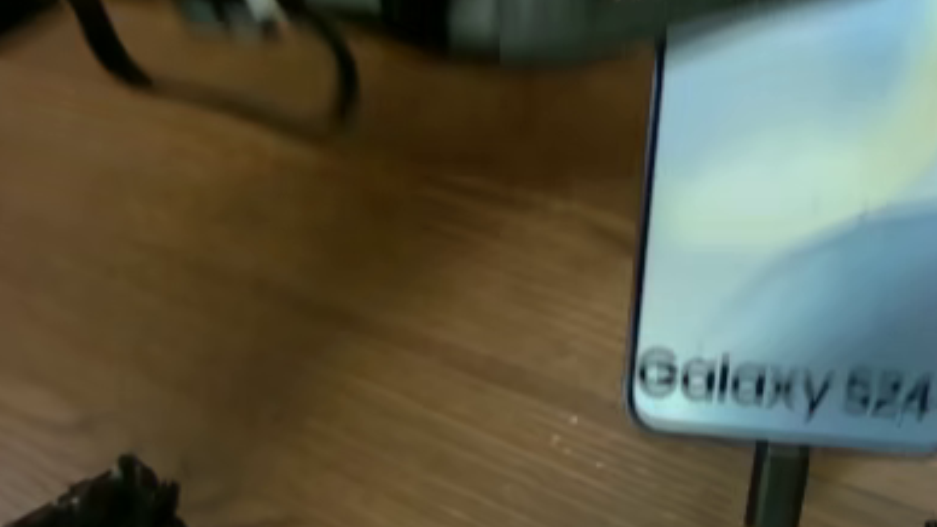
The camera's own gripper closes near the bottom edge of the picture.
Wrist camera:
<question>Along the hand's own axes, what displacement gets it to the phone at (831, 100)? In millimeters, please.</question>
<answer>It's 51 mm right, 29 mm up and 78 mm forward.</answer>
